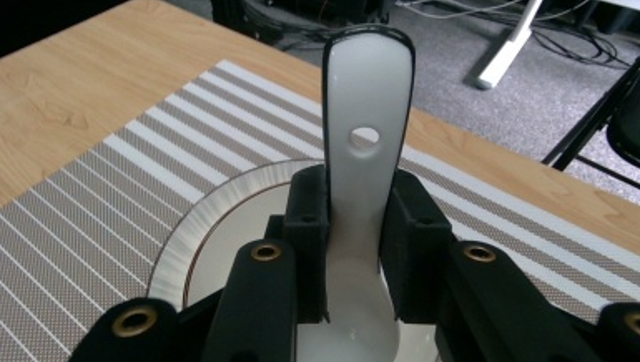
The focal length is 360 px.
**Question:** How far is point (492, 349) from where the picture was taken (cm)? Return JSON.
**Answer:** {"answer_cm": 5.4}

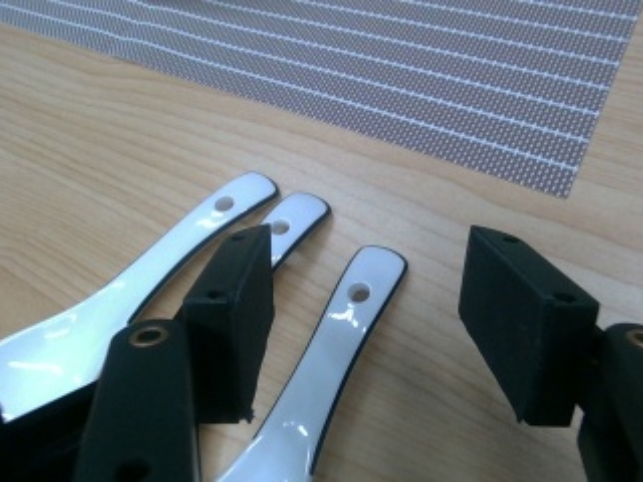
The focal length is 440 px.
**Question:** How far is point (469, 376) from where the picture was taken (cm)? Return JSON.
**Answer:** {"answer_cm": 12.5}

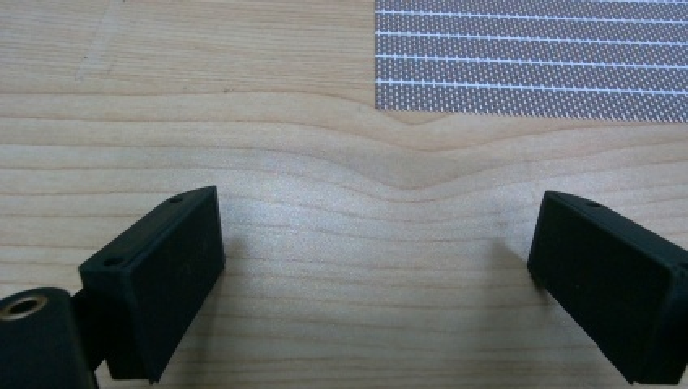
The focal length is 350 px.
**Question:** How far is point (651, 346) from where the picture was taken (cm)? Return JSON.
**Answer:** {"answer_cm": 6.1}

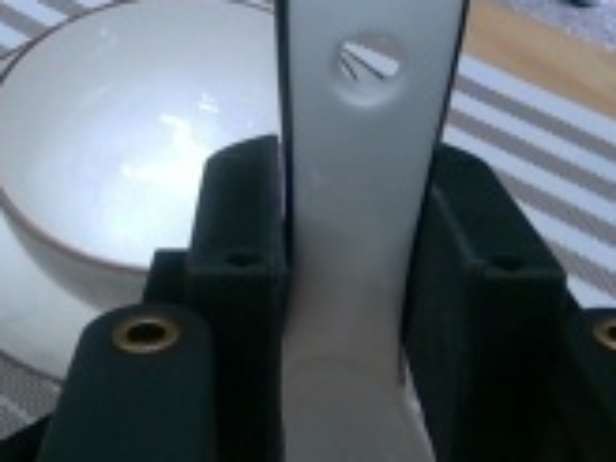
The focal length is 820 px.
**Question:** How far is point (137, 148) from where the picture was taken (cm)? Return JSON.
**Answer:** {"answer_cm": 27.8}

